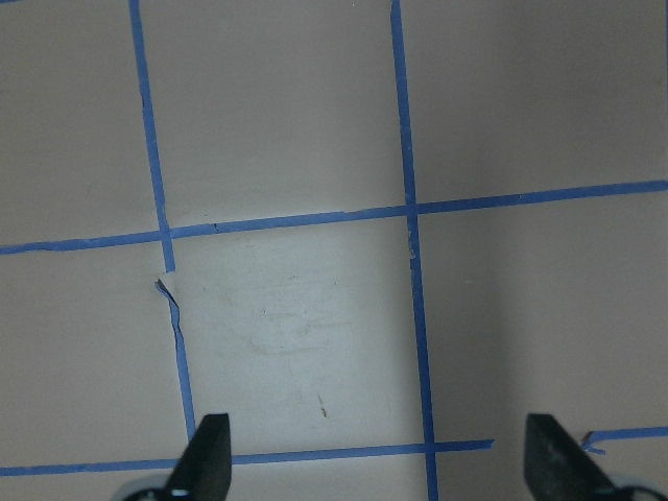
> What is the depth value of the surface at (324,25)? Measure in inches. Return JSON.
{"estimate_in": 17.5}
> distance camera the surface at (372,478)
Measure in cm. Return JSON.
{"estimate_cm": 49.7}
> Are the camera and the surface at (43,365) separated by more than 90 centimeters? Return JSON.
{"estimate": false}
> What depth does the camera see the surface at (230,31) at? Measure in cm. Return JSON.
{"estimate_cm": 45.1}
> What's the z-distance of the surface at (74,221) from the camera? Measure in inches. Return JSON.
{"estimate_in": 19.0}
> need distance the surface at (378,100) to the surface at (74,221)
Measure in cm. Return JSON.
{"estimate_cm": 32.1}
